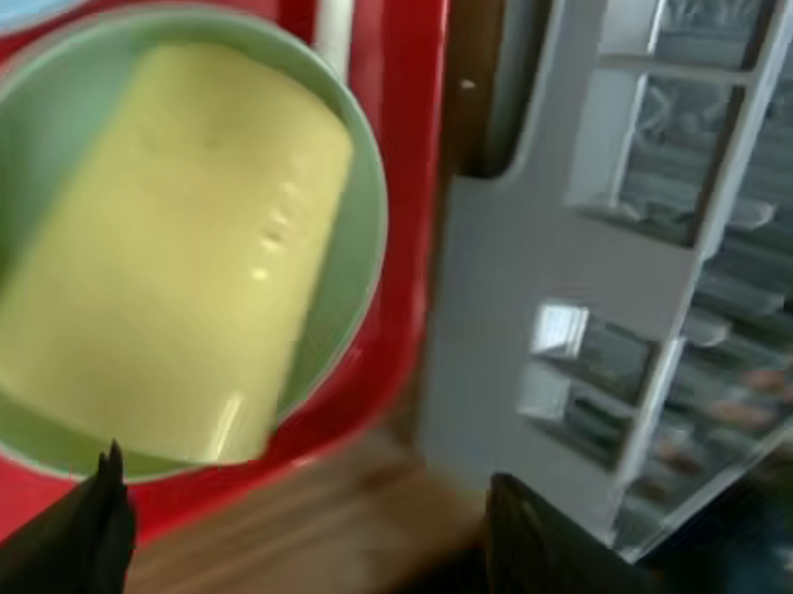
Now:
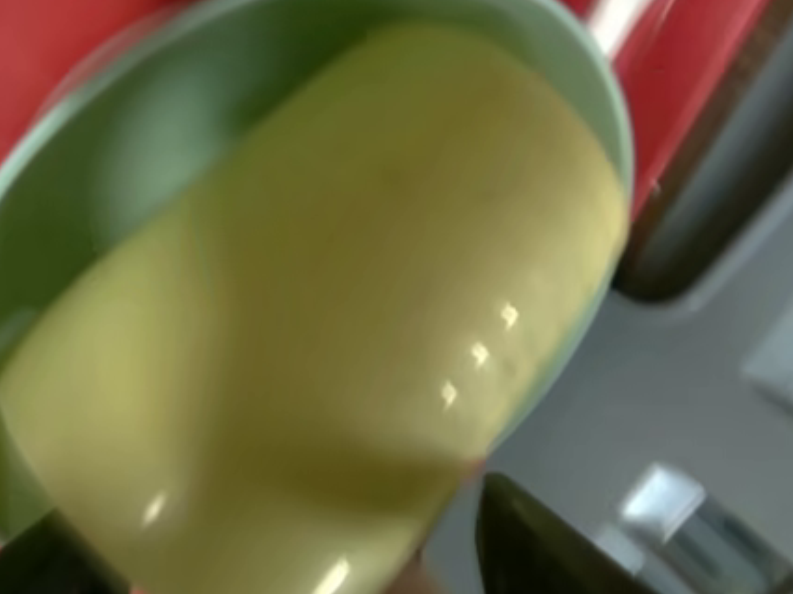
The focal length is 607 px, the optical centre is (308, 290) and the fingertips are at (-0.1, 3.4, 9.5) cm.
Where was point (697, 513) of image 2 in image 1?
[587, 327]
